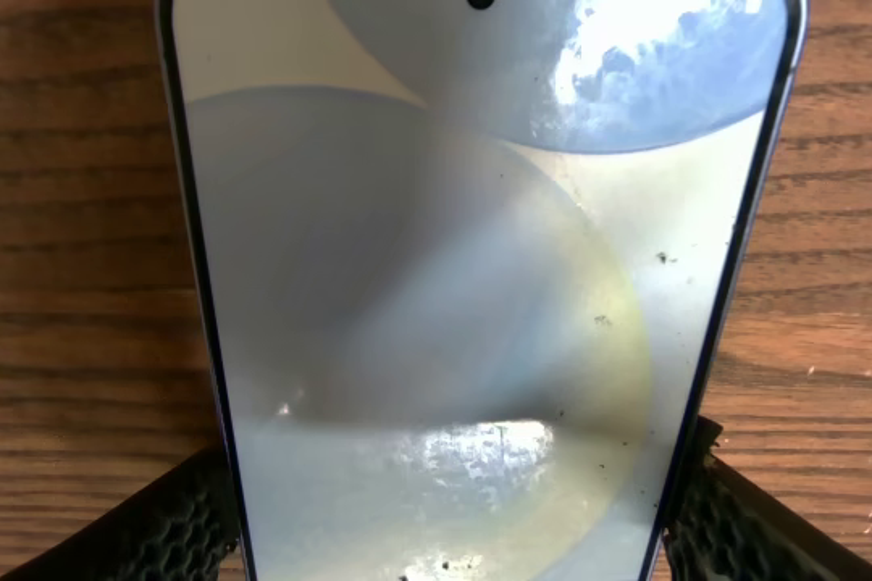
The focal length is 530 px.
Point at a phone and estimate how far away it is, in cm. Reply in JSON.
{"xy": [475, 163], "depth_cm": 6.8}
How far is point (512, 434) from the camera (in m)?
0.084
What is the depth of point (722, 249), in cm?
7.2
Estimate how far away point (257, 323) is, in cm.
7.6
